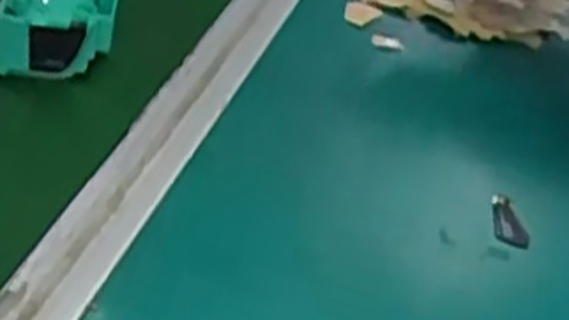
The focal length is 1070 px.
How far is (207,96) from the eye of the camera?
0.61 metres

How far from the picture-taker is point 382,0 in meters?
0.72

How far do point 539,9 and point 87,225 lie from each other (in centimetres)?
37.3

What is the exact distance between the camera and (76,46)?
58.4 centimetres

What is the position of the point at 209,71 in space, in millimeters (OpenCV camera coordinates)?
(-44, -52, 628)

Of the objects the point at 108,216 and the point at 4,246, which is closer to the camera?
the point at 108,216

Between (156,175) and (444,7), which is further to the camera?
(444,7)

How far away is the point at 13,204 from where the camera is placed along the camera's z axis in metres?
0.58

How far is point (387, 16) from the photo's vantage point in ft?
2.32

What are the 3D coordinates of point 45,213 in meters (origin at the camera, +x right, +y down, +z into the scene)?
(-0.133, 0.030, 0.589)

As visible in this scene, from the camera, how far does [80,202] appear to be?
50.8 cm

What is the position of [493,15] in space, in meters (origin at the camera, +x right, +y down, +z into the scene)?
(0.141, -0.098, 0.730)

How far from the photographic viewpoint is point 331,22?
68.4cm

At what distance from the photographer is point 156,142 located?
558 mm

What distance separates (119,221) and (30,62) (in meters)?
0.13

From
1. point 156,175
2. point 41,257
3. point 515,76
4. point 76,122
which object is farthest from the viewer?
point 515,76

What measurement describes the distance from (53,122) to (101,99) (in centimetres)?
3.1

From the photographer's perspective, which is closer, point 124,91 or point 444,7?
point 124,91

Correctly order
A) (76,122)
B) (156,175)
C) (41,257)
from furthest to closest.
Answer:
(76,122) → (156,175) → (41,257)

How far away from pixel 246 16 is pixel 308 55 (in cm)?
5.1

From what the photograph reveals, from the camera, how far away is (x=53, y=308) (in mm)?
454

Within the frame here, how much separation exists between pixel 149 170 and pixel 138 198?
0.081ft
